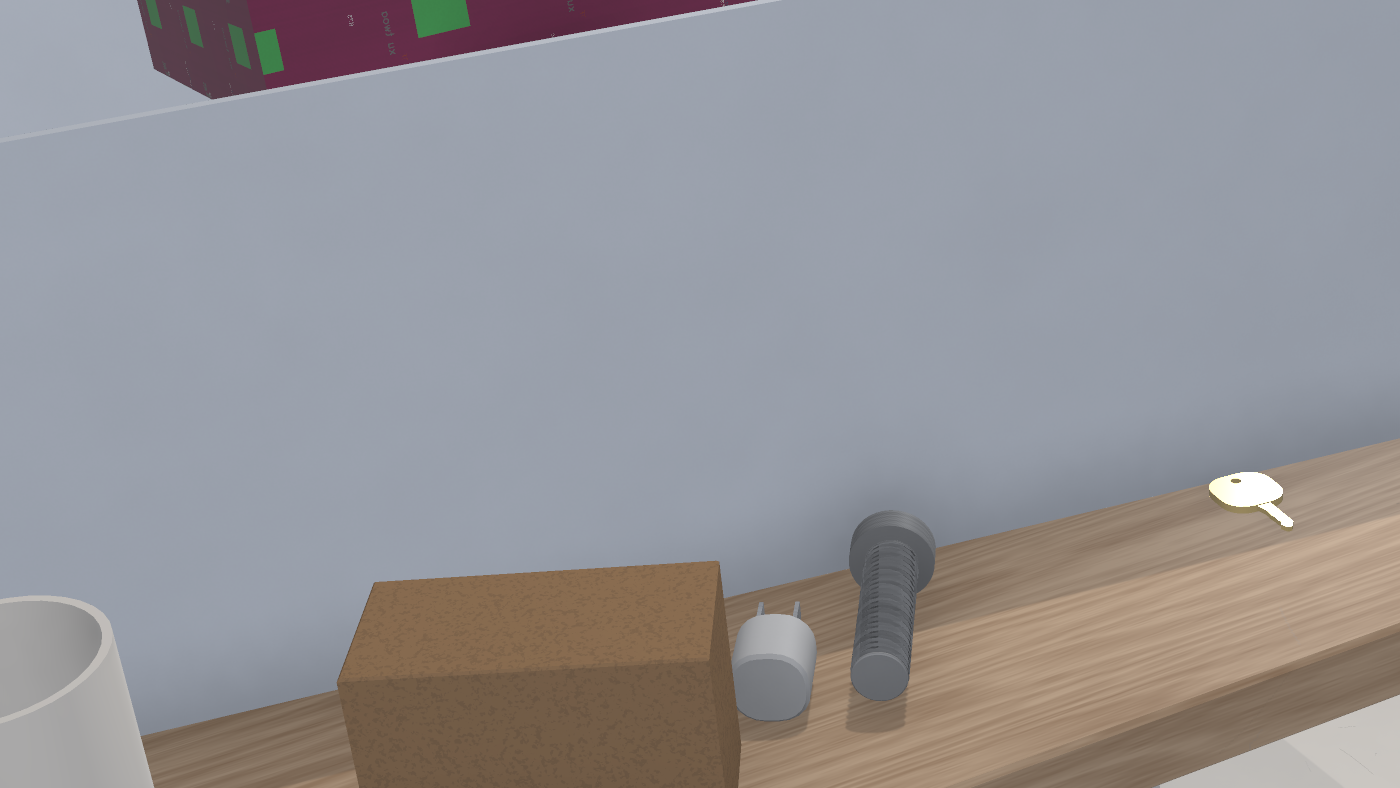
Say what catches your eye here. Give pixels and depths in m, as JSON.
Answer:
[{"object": "plug", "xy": [774, 666], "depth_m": 0.720}, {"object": "bolt", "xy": [887, 598], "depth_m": 0.747}]

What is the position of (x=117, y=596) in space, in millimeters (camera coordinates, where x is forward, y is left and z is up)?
(741, 199, -69)

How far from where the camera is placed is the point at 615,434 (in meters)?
0.77

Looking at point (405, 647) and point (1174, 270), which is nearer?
point (405, 647)

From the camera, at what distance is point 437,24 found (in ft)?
2.69

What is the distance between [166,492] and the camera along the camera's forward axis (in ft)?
2.40

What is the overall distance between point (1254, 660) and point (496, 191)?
299mm

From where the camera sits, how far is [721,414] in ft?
2.54

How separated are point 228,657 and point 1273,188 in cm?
41.3

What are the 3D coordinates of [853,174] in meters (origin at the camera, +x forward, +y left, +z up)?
(0.751, -0.053, 0.076)

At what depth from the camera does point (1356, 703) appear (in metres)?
0.75

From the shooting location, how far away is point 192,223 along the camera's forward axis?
2.285ft

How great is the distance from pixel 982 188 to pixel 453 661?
258 mm

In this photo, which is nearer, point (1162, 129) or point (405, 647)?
point (405, 647)

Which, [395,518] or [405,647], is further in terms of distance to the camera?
[395,518]

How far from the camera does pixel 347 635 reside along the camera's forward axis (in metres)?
0.77

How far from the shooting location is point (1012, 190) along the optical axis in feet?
2.52

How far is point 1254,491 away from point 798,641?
0.685 feet
